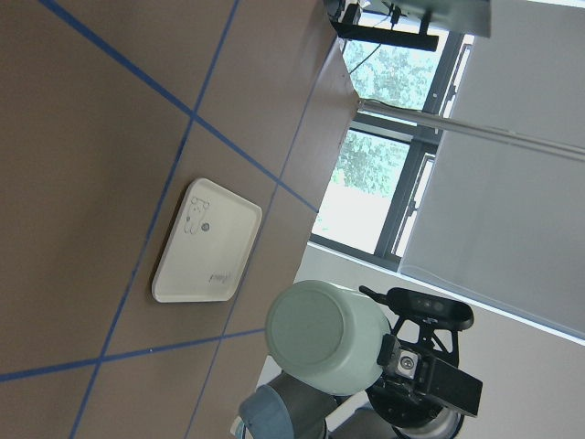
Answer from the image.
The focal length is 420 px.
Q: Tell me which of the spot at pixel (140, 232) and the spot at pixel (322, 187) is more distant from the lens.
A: the spot at pixel (322, 187)
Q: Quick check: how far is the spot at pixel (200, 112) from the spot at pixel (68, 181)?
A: 25.0 centimeters
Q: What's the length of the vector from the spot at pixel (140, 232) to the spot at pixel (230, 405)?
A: 77.6 centimeters
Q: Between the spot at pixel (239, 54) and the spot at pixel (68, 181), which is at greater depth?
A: the spot at pixel (239, 54)
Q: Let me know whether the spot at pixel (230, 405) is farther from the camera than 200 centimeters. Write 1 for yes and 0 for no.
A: 0
